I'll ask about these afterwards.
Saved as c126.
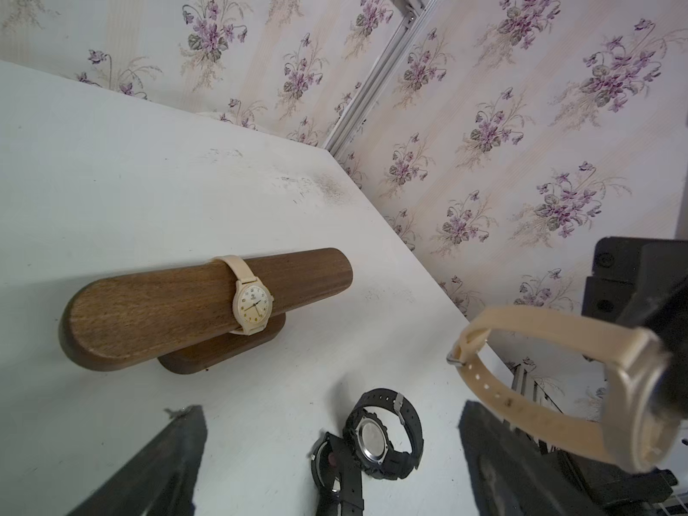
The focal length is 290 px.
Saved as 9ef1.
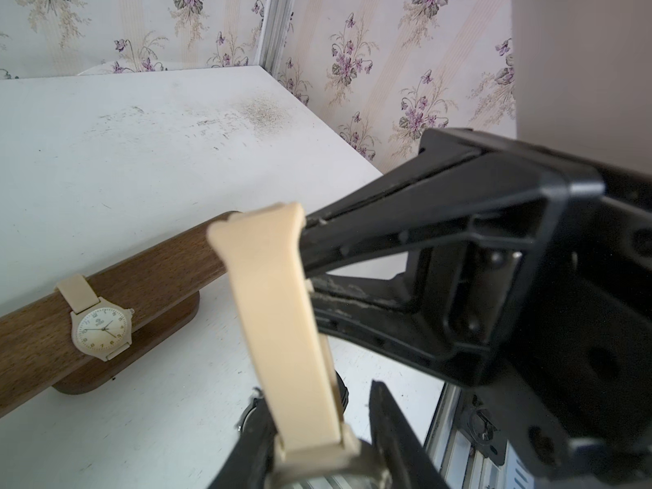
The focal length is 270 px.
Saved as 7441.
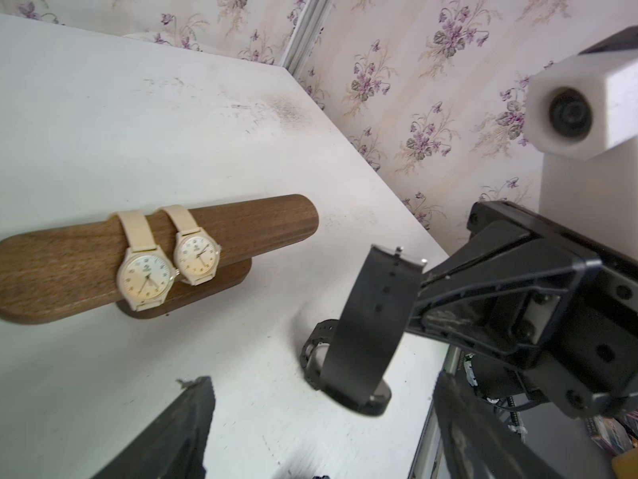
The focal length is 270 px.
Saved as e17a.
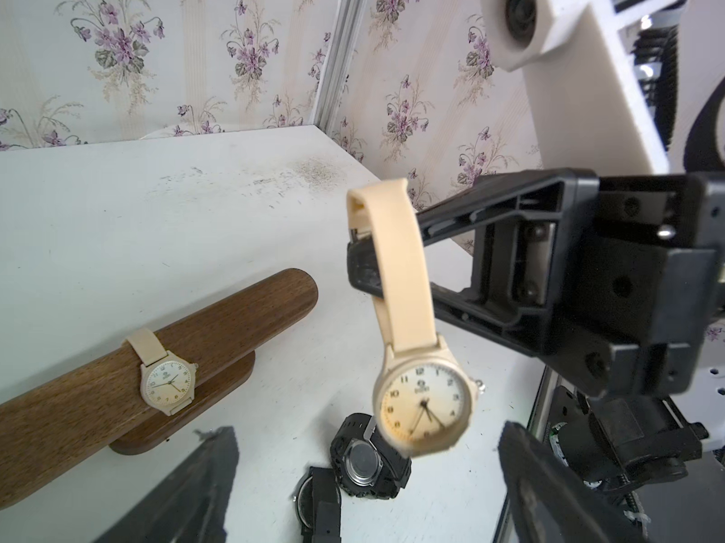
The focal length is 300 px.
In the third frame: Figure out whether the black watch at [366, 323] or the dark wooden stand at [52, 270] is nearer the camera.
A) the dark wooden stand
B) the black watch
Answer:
B)
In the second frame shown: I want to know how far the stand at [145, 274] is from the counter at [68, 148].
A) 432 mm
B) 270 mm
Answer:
B)
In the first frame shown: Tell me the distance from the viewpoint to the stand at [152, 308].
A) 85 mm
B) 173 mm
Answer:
B)
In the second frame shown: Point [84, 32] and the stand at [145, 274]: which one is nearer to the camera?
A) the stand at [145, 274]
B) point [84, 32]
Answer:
A)
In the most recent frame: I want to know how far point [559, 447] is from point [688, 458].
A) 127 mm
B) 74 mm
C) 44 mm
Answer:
A)
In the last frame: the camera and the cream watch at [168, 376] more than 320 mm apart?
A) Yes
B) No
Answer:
B)
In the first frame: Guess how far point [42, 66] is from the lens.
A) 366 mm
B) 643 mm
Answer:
A)
